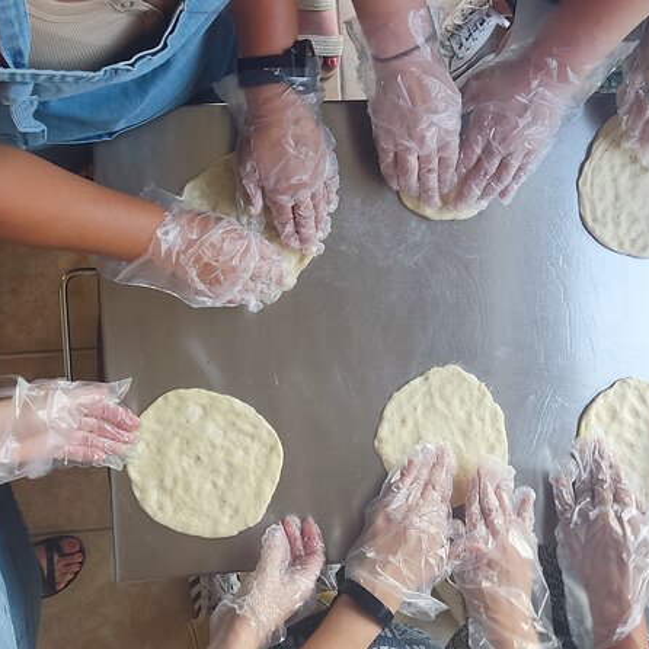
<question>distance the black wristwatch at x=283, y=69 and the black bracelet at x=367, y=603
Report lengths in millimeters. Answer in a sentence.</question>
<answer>That's roughly 515 mm.</answer>
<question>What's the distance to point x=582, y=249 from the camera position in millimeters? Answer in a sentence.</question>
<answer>It's roughly 1041 mm from the lens.</answer>
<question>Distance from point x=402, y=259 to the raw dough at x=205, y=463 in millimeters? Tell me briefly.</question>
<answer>About 277 mm, straight-line.</answer>
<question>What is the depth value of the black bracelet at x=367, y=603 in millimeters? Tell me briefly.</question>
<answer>About 1002 mm from the camera.</answer>
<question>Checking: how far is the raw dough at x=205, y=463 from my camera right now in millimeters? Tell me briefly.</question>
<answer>Somewhere near 993 mm.</answer>
